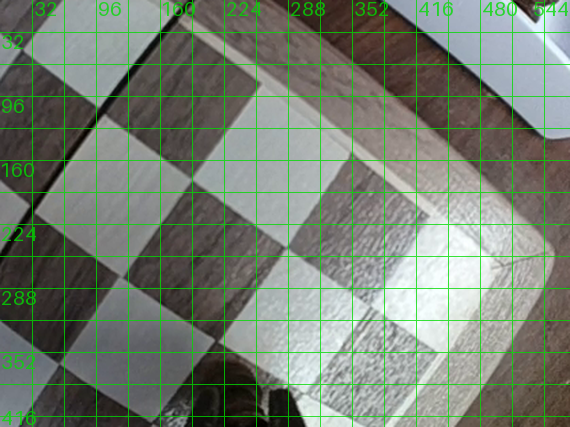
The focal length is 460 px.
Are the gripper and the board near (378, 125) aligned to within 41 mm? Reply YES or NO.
NO.
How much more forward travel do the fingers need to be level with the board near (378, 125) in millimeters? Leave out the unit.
53
